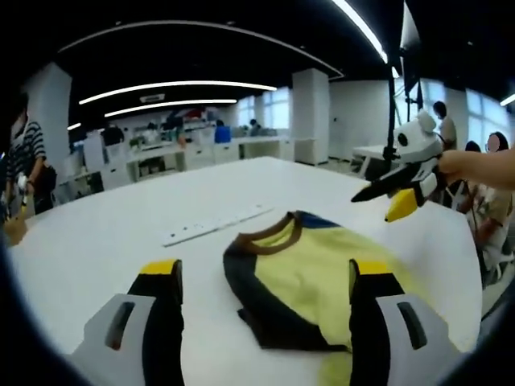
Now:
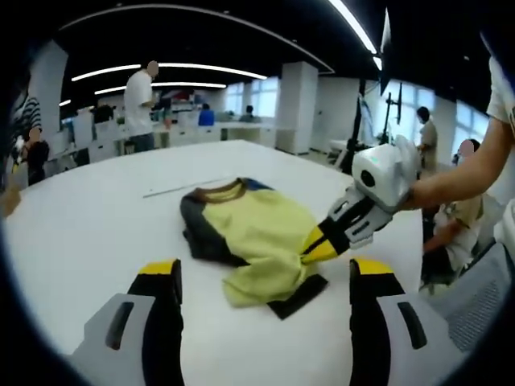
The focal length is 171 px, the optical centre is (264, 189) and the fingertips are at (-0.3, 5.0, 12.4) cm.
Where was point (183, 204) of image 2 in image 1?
[227, 265]
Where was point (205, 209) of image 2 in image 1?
[257, 266]
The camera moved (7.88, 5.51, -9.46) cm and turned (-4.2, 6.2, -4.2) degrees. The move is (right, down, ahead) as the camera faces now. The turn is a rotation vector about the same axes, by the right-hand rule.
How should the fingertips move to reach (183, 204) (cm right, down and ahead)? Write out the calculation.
Same point in image 1: (227, 265)
Lens distortion: too large to triangulate
Estimated depth ≈ 30.5 cm
Right of the camera ≈ -15.8 cm
Down from the camera ≈ 2.9 cm
From the fingertips = (right, down, depth) - fingertips = (-15.8, 2.9, 30.5) - (-0.3, 5.0, 12.4) = (-15.5, -2.1, 18.1) cm
Between the fingers? no
